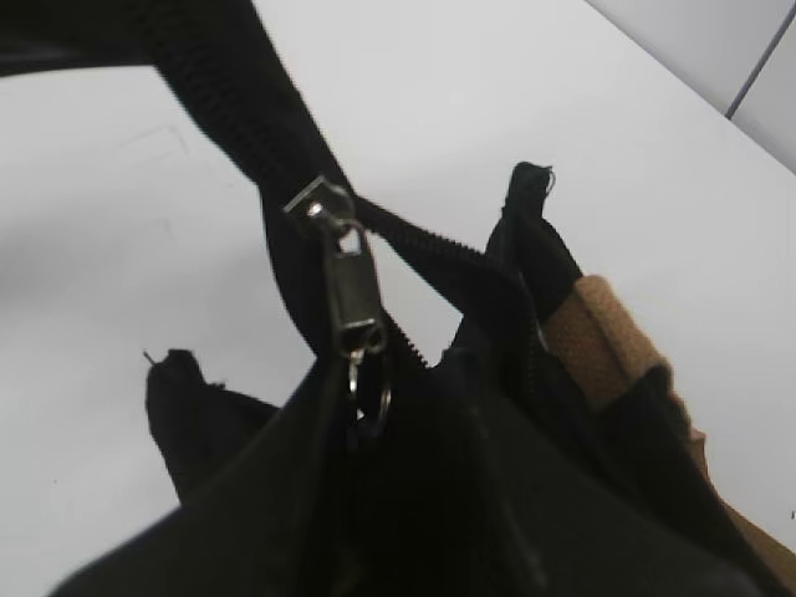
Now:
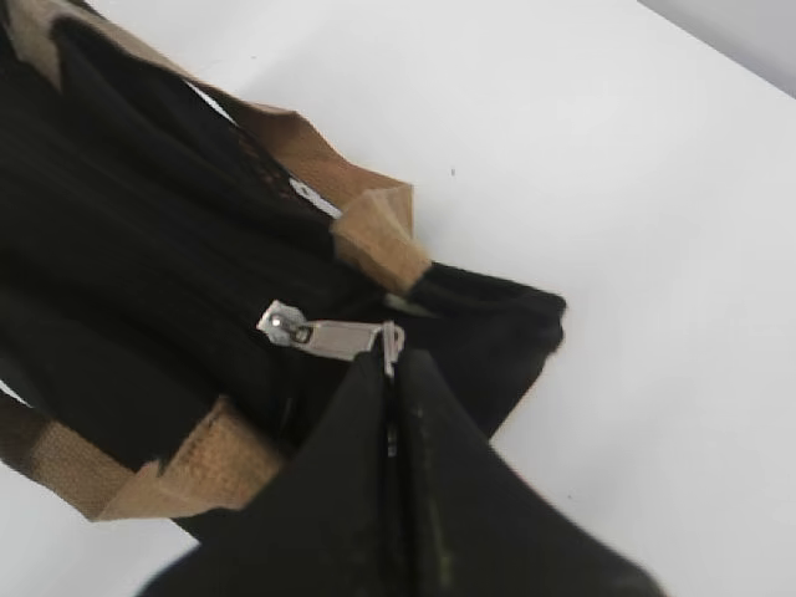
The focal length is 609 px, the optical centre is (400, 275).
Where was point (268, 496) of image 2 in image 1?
on the gripper
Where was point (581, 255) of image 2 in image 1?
out of view
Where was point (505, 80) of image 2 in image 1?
out of view
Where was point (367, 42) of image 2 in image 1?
[712, 321]
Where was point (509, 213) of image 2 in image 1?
out of view
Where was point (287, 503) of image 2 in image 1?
on the gripper
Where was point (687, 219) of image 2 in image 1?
out of view
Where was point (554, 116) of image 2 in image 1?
out of view
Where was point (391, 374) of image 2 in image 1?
on the gripper
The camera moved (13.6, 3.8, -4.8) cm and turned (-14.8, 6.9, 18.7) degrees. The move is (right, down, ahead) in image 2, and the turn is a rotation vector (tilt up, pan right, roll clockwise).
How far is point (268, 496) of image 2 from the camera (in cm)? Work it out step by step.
Same point in image 1: it moves with the camera, so can't triangulate
Depth ≈ 7.3 cm
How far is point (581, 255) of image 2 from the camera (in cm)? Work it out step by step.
Same point in image 1: out of view, so can't triangulate
Depth ≈ 34.2 cm
